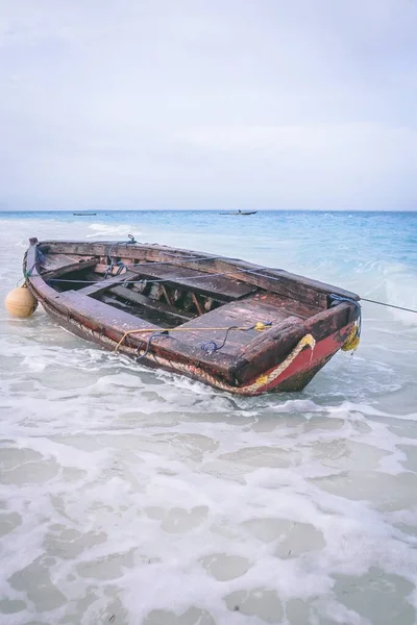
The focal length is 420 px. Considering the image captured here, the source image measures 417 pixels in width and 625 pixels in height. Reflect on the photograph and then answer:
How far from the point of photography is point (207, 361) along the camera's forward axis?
3.36m

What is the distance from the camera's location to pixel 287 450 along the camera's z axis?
10.8ft

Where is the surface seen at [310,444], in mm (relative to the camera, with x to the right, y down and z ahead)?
(817, 1060, 3371)

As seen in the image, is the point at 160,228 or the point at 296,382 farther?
the point at 160,228

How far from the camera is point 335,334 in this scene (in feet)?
12.8

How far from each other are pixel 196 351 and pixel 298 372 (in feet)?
3.12

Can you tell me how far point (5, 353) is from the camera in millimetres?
5156

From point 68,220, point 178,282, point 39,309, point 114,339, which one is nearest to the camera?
point 114,339

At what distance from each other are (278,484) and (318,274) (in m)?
11.0

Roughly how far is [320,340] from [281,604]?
2125mm

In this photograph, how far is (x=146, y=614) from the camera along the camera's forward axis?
6.43 feet

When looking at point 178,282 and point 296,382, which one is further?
point 178,282

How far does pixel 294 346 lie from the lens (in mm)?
3461

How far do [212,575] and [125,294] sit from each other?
180 inches

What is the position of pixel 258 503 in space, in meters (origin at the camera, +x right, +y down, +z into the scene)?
(0.32, 1.23, 2.70)

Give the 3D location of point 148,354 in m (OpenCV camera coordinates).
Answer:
(-0.55, 0.39, 3.87)

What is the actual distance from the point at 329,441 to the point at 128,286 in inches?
162

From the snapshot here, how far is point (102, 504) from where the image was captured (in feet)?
8.57

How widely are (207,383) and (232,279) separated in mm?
2371

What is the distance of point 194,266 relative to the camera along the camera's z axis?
6070mm

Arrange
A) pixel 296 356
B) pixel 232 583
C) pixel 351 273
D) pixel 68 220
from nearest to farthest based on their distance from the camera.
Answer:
pixel 232 583 < pixel 296 356 < pixel 351 273 < pixel 68 220

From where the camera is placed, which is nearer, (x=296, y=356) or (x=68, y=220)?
(x=296, y=356)

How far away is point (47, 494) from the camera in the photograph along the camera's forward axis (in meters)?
2.67
